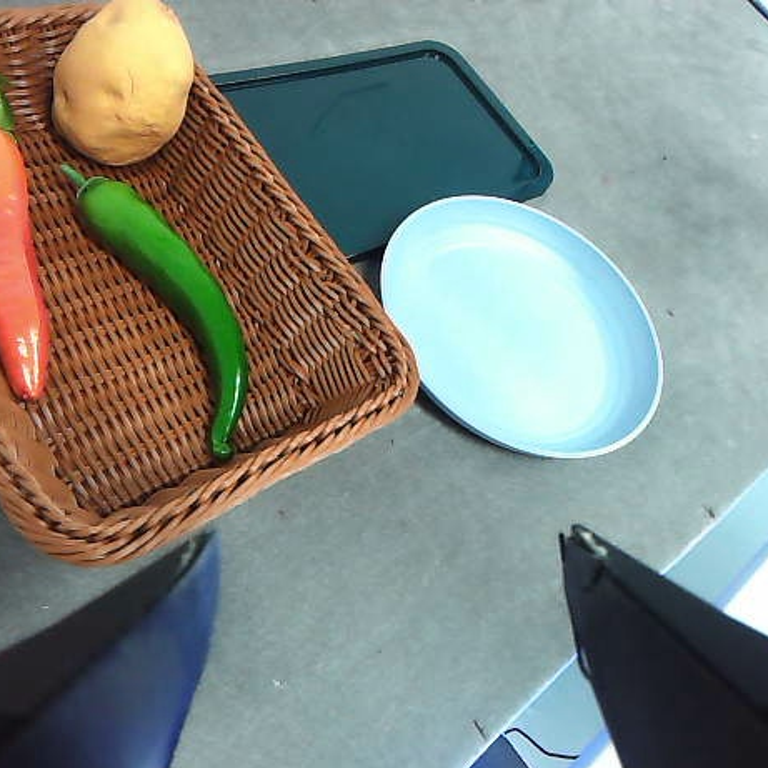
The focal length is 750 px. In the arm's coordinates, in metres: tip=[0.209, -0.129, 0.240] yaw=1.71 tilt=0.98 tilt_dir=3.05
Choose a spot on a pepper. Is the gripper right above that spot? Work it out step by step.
Pepper: at (174, 292)
Where the gripper would land: (220, 761)
Gap right in the picture ≈ -0.053 m
Gap up in the picture ≈ 0.205 m
Picture right, in the arm's axes = (cos(yaw), sin(yaw)) = (cos(1.71), sin(1.71)) = (-0.139, 0.990)
Picture up, in the arm's axes = (-sin(yaw), cos(yaw)) = (-0.990, -0.139)
Move = gap right * picture right + gap up * picture up = -0.053 * (-0.139, 0.990) + 0.205 * (-0.990, -0.139) = (-0.196, -0.081) m
New position = tip + move = (0.209, -0.129) + (-0.196, -0.081) = (0.013, -0.210) m
Length of the move = sqrt((-0.196)^2 + (-0.081)^2) = 0.212 m
Lined up (within 0.02 m)? 0.212 >= 0.02, so no
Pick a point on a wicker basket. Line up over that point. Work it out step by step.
Wicker basket: at (350, 342)
Where the gripper would land: (220, 761)
Gap right in the picture ≈ 0.036 m
Gap up in the picture ≈ 0.188 m
Picture right, in the arm's axes = (cos(yaw), sin(yaw)) = (cos(1.71), sin(1.71)) = (-0.139, 0.990)
Picture up, in the arm's axes = (-sin(yaw), cos(yaw)) = (-0.990, -0.139)
Move = gap right * picture right + gap up * picture up = 0.036 * (-0.139, 0.990) + 0.188 * (-0.990, -0.139) = (-0.191, 0.010) m
New position = tip + move = (0.209, -0.129) + (-0.191, 0.010) = (0.018, -0.119) m
Length of the move = sqrt((-0.191)^2 + 0.010^2) = 0.191 m
Lined up already (within 0.02 m)? 0.191 >= 0.02, so no
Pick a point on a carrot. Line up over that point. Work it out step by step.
Carrot: at (0, 250)
Where the gripper would land: (220, 761)
Gap right in the picture ≈ -0.130 m
Gap up in the picture ≈ 0.199 m
Picture right, in the arm's axes = (cos(yaw), sin(yaw)) = (cos(1.71), sin(1.71)) = (-0.139, 0.990)
Picture up, in the arm's axes = (-sin(yaw), cos(yaw)) = (-0.990, -0.139)
Move = gap right * picture right + gap up * picture up = -0.130 * (-0.139, 0.990) + 0.199 * (-0.990, -0.139) = (-0.179, -0.156) m
New position = tip + move = (0.209, -0.129) + (-0.179, -0.156) = (0.030, -0.285) m
Length of the move = sqrt((-0.179)^2 + (-0.156)^2) = 0.237 m
Lined up already (within 0.02 m)? 0.237 >= 0.02, so no
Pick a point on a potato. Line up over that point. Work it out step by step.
Potato: at (124, 75)
Where the gripper would land: (220, 761)
Gap right in the picture ≈ -0.094 m
Gap up in the picture ≈ 0.294 m
Picture right, in the arm's axes = (cos(yaw), sin(yaw)) = (cos(1.71), sin(1.71)) = (-0.139, 0.990)
Picture up, in the arm's axes = (-sin(yaw), cos(yaw)) = (-0.990, -0.139)
Move = gap right * picture right + gap up * picture up = -0.094 * (-0.139, 0.990) + 0.294 * (-0.990, -0.139) = (-0.278, -0.134) m
New position = tip + move = (0.209, -0.129) + (-0.278, -0.134) = (-0.069, -0.263) m
Length of the move = sqrt((-0.278)^2 + (-0.134)^2) = 0.309 m
Lined up already (within 0.02 m)? 0.309 >= 0.02, so no
